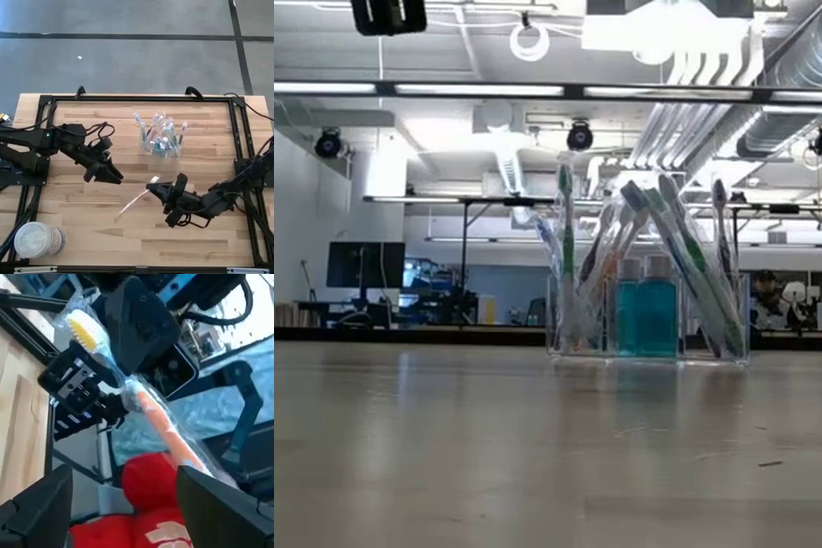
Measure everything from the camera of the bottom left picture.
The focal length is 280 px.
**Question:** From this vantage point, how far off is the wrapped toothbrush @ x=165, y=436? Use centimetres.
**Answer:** 16.0 cm

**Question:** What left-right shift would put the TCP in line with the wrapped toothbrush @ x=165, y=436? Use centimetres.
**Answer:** Right: 2.9 cm

